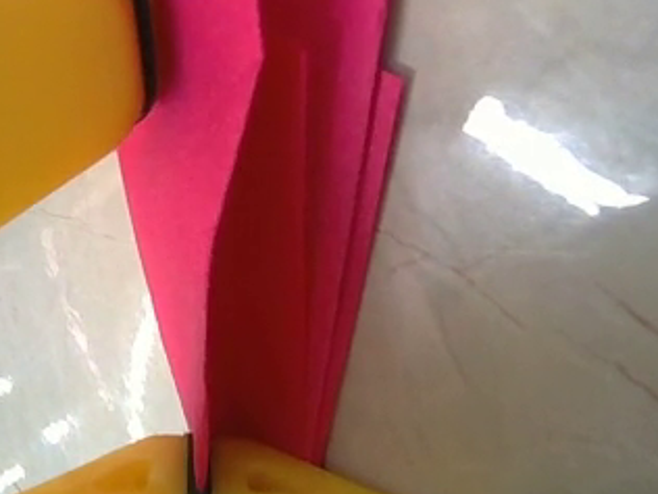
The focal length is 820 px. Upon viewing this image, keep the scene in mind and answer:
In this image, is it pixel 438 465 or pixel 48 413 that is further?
pixel 48 413

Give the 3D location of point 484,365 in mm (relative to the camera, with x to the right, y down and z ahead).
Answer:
(12, 9, 67)

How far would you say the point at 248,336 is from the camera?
0.261 ft

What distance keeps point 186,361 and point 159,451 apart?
11 mm

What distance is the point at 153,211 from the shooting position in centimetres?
8.5

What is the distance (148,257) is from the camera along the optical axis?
91 mm

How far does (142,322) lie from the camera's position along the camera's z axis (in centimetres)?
10.5

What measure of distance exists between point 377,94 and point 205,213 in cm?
2.2

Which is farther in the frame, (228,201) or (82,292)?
(82,292)

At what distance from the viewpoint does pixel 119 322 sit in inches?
4.31

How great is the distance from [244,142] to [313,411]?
28mm

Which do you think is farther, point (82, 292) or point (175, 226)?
point (82, 292)

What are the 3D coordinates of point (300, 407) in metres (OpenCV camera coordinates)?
(-0.003, 0.015, 0.082)

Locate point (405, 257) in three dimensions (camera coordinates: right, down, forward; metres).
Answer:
(0.006, 0.001, 0.069)

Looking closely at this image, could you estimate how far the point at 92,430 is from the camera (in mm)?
128

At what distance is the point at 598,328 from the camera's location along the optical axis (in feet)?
0.19

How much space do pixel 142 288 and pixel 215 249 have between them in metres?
0.03

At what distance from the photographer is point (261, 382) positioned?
3.23 inches

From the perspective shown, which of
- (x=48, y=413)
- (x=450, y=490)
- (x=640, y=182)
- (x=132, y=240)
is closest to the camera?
(x=640, y=182)

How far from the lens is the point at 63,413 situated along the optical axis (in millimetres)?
135

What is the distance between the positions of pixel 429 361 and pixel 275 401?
0.02m

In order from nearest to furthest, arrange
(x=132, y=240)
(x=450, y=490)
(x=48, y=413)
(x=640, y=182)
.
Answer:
(x=640, y=182)
(x=450, y=490)
(x=132, y=240)
(x=48, y=413)
